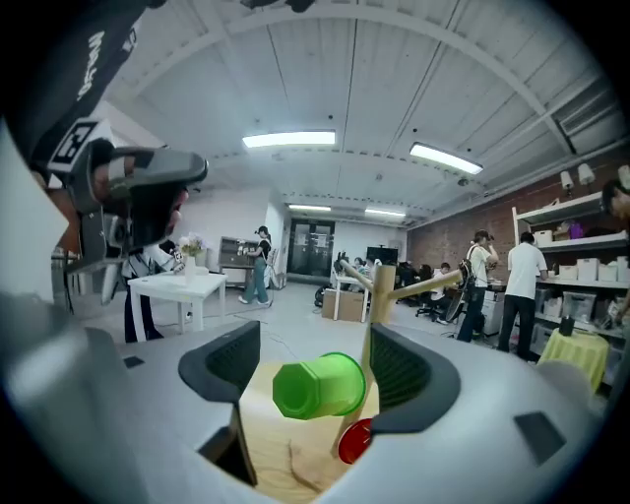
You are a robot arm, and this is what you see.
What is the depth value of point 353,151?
about 2.253 m
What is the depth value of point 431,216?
about 4.052 m
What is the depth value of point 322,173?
about 3.136 m
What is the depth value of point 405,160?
about 2.205 m
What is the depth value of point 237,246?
about 3.336 m
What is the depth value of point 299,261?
about 5.640 m
